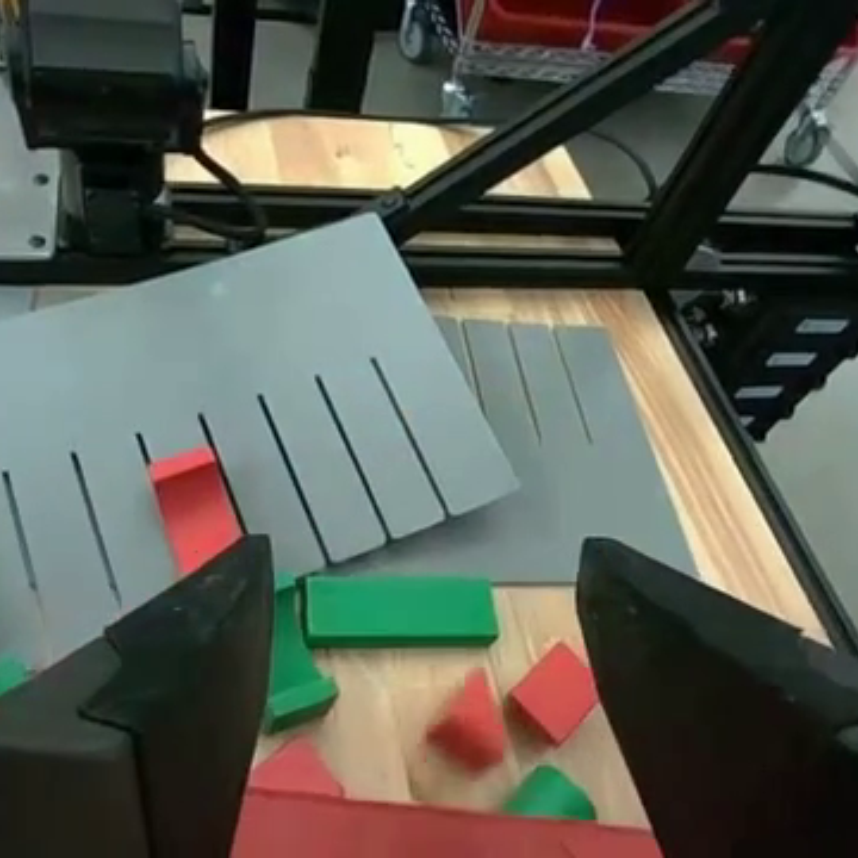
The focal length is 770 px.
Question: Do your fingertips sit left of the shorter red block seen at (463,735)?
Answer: yes

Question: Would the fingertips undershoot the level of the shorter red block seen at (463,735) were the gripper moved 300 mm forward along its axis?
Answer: no

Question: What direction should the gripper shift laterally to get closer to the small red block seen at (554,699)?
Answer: right

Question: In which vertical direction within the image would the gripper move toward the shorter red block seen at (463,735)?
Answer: down

